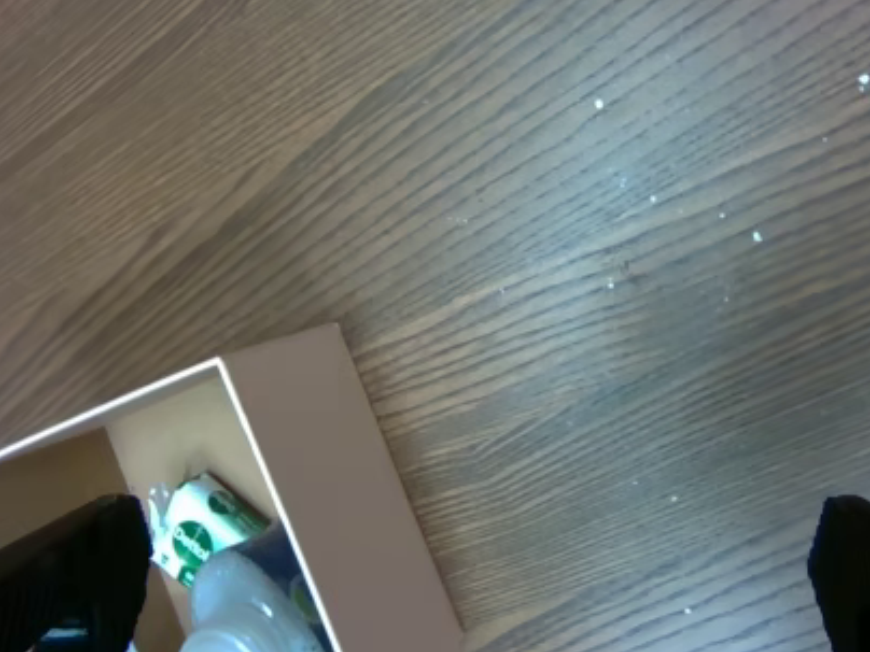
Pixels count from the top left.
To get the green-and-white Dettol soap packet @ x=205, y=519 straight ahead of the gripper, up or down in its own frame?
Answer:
down
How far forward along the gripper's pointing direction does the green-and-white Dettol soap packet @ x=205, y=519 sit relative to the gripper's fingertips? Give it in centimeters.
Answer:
22.8
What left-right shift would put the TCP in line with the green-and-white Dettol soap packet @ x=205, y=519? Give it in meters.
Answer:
left 0.150
